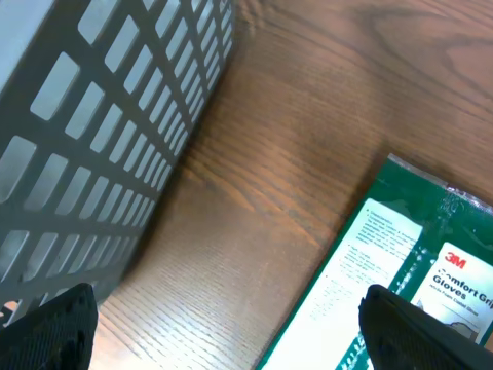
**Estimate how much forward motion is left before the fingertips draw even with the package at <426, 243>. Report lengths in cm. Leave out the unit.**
15.9

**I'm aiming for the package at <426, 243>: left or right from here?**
right

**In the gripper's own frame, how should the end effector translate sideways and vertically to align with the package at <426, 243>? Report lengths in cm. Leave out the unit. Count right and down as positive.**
[17.0, 9.4]

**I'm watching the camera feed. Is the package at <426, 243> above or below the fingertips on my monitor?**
above

